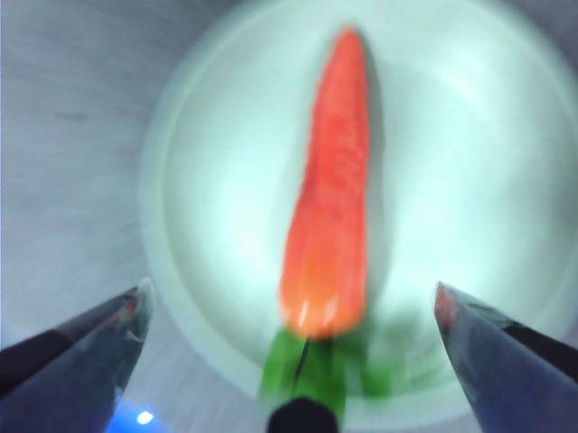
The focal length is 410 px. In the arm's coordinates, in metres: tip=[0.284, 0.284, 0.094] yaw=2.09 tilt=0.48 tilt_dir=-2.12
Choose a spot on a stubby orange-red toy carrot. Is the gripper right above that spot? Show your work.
Stubby orange-red toy carrot: at (321, 290)
Going straight down, the gripper lands at: (319, 279)
Error right in the image ≈ 0.002 m
Error up in the image ≈ -0.005 m
Image right, in the arm's axes = (cos(yaw), sin(yaw)) = (cos(2.09), sin(2.09)) = (-0.496, 0.868)
Image up, in the arm's axes = (-sin(yaw), cos(yaw)) = (-0.868, -0.496)
Move = error right * image right + error up * image up = 0.002 * (-0.496, 0.868) + (-0.005) * (-0.868, -0.496) = (0.003, 0.004) m
New position = tip + move = (0.284, 0.284) + (0.003, 0.004) = (0.287, 0.288) m
Distance to move = sqrt(0.003^2 + 0.004^2) = 0.005 m
Lined up (within 0.02 m)? 0.005 < 0.02, so yes
